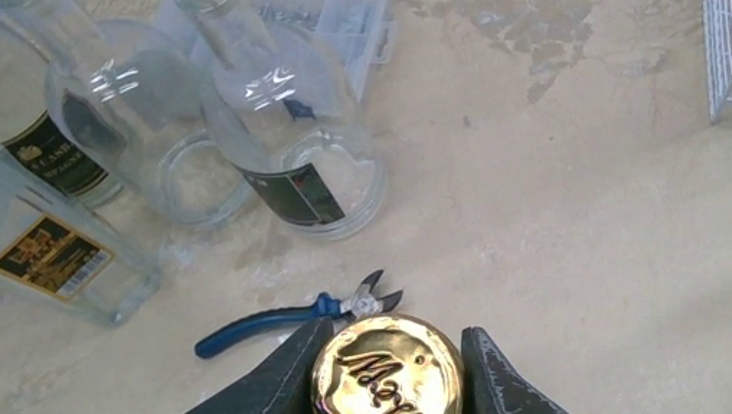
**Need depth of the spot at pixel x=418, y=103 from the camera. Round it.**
Looks like 52 cm.

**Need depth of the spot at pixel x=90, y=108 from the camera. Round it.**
Looks like 41 cm.

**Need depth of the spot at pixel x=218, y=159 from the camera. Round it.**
Looks like 46 cm.

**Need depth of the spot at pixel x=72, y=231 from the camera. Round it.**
Looks like 41 cm.

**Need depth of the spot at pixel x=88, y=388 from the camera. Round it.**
Looks like 48 cm.

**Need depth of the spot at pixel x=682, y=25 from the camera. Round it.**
Looks like 50 cm.

